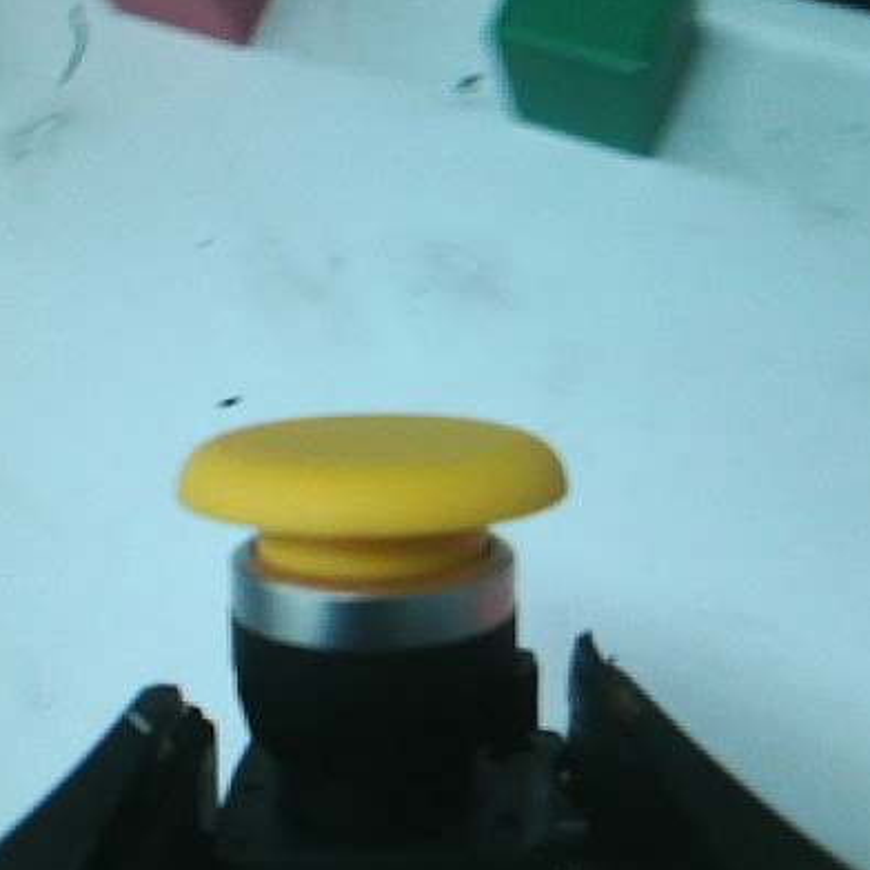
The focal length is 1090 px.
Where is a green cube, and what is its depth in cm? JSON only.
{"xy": [595, 32], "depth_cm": 31.3}
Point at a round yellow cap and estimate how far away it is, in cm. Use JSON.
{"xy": [358, 498], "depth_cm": 9.7}
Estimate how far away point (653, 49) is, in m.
0.308
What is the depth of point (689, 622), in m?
0.313
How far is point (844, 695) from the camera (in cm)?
29.9
